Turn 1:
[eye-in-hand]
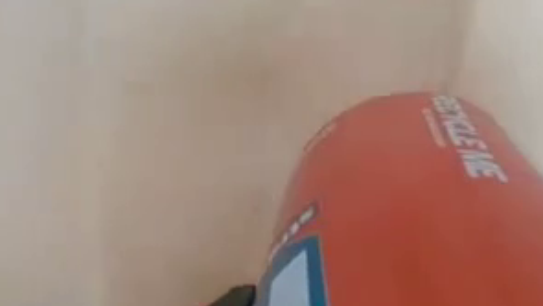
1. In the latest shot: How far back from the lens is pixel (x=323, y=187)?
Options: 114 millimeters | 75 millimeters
114 millimeters
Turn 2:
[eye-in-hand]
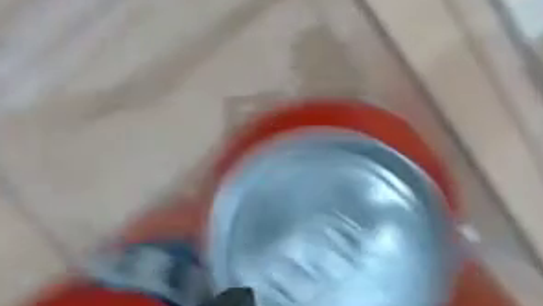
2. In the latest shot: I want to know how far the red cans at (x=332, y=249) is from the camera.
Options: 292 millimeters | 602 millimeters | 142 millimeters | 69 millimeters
142 millimeters
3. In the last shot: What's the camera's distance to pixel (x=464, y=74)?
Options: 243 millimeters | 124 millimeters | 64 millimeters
243 millimeters
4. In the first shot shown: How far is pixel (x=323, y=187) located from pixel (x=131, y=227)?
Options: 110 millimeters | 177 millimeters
110 millimeters
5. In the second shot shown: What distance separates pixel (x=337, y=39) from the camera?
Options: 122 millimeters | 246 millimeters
246 millimeters
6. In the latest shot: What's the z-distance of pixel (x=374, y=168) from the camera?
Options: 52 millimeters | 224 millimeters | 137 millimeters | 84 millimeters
137 millimeters
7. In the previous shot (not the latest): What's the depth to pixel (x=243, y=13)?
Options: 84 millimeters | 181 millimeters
181 millimeters
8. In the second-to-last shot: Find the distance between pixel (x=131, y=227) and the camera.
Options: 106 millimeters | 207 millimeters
207 millimeters
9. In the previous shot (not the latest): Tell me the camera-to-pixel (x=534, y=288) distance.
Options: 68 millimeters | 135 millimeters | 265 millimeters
68 millimeters
